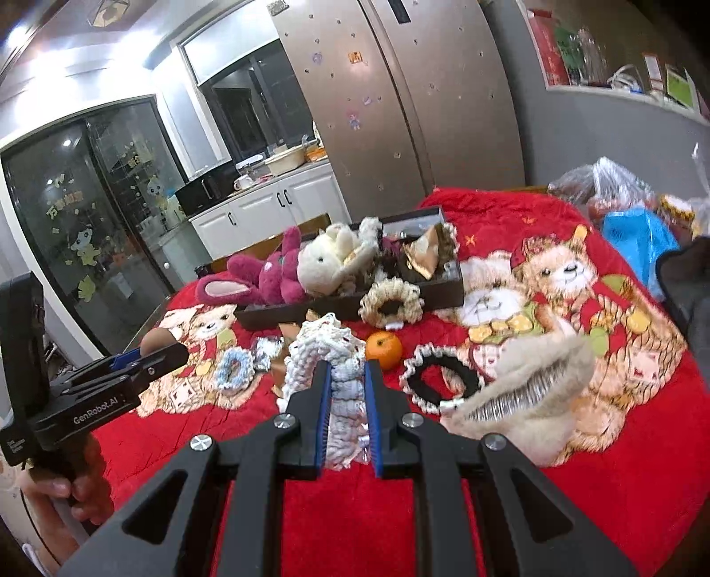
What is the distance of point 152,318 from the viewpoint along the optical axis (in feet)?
2.080

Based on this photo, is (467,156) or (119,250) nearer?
(467,156)

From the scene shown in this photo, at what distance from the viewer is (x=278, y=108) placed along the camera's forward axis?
170.9cm

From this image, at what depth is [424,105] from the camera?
2.989 feet

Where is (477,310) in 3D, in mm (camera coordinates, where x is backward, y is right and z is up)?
(-284, 146, -16)

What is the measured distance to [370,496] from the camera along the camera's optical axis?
168 mm

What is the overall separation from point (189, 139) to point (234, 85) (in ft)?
2.039

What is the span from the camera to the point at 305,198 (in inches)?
67.20

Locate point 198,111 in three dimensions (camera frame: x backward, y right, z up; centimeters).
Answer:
(-163.8, -125.4, 154.7)

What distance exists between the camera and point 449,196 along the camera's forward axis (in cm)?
46.6

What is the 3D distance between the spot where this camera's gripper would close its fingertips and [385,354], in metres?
0.131

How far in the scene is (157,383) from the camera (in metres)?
0.367

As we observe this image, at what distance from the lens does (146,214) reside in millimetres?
1599

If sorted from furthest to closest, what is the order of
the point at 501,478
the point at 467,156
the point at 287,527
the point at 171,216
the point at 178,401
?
the point at 171,216, the point at 467,156, the point at 178,401, the point at 287,527, the point at 501,478

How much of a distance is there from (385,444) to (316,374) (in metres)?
0.050

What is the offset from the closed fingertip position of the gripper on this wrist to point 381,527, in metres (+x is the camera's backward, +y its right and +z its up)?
(-0.015, 0.023, -0.131)

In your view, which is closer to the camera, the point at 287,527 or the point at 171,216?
the point at 287,527

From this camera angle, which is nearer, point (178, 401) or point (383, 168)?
point (178, 401)

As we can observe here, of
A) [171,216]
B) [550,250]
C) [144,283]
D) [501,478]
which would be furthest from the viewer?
[171,216]

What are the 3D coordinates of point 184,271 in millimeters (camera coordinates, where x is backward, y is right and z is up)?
(-2025, -1397, 207)

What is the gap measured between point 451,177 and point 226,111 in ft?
6.411

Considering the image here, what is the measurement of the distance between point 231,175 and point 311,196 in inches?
29.98

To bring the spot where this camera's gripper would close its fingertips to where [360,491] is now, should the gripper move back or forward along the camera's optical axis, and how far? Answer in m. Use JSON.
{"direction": "forward", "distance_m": 0.044}

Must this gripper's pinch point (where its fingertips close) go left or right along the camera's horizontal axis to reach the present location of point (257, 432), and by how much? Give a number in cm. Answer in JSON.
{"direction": "left", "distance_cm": 2.7}

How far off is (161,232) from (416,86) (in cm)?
212.7

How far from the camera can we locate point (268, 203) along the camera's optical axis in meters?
1.759

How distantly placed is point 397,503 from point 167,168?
265.3 cm
